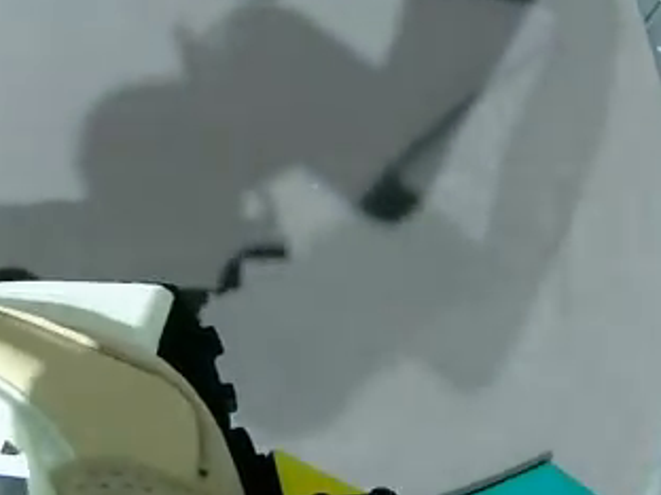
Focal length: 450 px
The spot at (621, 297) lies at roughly 44.0 cm from the camera.
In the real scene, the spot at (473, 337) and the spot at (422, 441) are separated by 10.2 cm, point to point.
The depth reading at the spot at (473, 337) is 37.8 cm.
